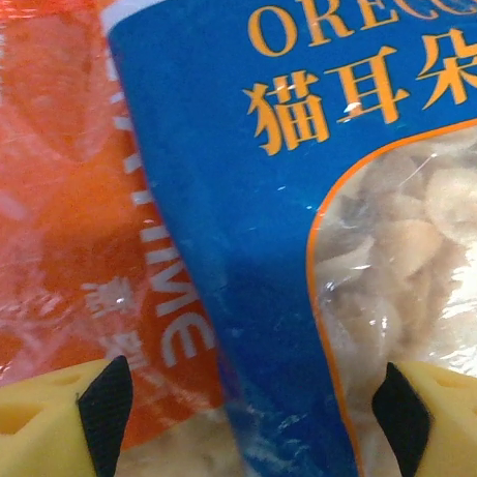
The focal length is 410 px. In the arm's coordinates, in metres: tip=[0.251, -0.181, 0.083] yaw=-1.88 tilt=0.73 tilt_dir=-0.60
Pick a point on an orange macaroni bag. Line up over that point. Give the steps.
Orange macaroni bag: at (53, 267)
Going straight down, the gripper lands at: (257, 355)
Gap right in the picture ≈ -0.049 m
Gap up in the picture ≈ 0.020 m
Picture right, in the arm's axes = (cos(yaw), sin(yaw)) = (cos(-1.88), sin(-1.88)) = (-0.304, -0.953)
Picture up, in the arm's axes = (-sin(yaw), cos(yaw)) = (0.953, -0.304)
Move = gap right × picture right + gap up × picture up = -0.049 × (-0.304, -0.953) + 0.020 × (0.953, -0.304) = (0.034, 0.041) m
Target = tip + move = (0.251, -0.181) + (0.034, 0.041) = (0.285, -0.140) m
Distance to move = √(0.034² + 0.041²) = 0.053 m
Lined up before moving (within 0.02 m)? 0.053 ≥ 0.02, so no
